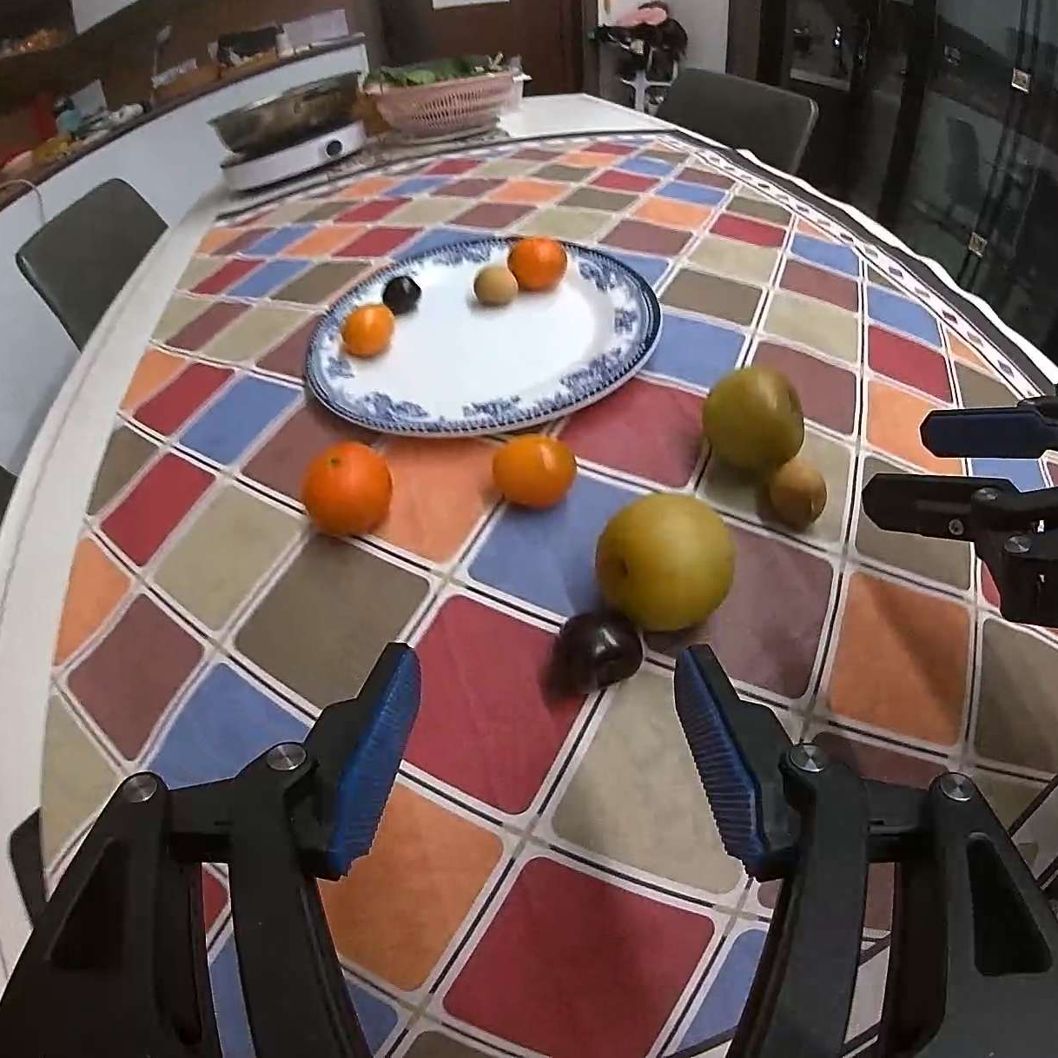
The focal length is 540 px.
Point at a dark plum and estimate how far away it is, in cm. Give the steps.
Location: (599, 651)
Opposite edges: (552, 651), (643, 651)
Size in the image = 643 - 552 = 91 px
Actual size ≈ 3.0 cm
Depth = focal length × actual size / size in the image = 540 × 3.0 / 91 = 17.8 cm
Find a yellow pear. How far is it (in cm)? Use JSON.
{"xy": [664, 562], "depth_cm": 16.5}
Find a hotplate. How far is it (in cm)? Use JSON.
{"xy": [299, 158], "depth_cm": 58.5}
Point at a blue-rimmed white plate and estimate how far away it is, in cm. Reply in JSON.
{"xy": [485, 372], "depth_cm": 28.5}
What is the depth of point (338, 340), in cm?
30.4
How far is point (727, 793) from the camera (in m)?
0.079
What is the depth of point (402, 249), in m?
0.404
